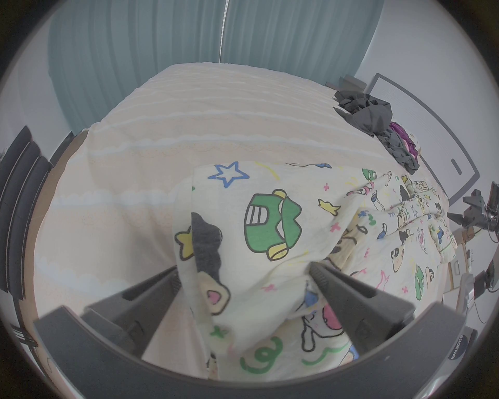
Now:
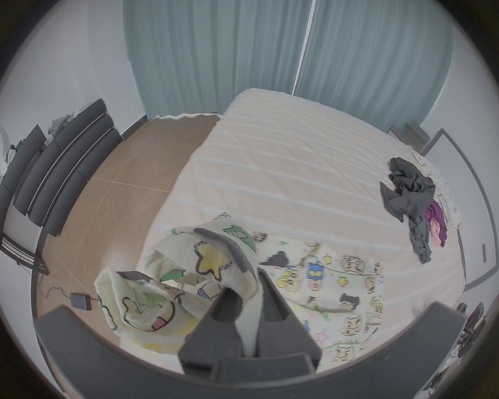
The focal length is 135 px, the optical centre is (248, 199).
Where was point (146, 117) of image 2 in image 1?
[72, 134]
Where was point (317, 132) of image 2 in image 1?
[250, 76]
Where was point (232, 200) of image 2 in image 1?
[139, 131]
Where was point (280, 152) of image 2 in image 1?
[207, 86]
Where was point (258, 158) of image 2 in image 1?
[179, 93]
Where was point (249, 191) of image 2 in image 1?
[165, 116]
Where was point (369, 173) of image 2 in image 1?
[320, 100]
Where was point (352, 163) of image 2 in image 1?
[297, 92]
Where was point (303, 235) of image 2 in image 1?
[264, 141]
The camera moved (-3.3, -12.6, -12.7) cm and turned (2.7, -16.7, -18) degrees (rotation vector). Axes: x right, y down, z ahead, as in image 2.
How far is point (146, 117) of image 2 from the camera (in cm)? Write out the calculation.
In image 1: (72, 134)
Lens distortion: too large to triangulate
Depth by eye ≈ 129.5 cm
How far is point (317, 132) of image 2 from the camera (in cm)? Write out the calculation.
In image 1: (250, 76)
Lens distortion: too large to triangulate
Depth by eye ≈ 52.4 cm
